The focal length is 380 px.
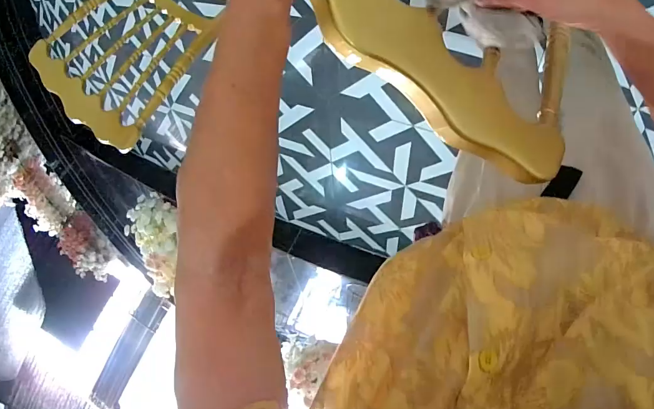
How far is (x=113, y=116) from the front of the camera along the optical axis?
754mm

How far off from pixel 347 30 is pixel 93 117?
77.0cm

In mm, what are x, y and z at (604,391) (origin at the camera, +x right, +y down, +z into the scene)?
(114, 90, 121)

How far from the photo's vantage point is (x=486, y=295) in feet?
0.656

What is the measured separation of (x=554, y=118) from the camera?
31.9 centimetres

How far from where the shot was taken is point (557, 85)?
326 millimetres

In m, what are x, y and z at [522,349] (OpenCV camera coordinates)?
(0.105, 0.087, 0.186)

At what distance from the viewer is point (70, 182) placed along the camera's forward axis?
17.441 feet

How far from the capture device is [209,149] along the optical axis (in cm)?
23.8

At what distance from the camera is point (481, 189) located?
0.467m

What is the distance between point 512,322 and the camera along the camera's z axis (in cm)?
18.9

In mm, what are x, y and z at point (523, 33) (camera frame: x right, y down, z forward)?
(167, -148, 275)

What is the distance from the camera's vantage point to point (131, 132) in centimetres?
73.9
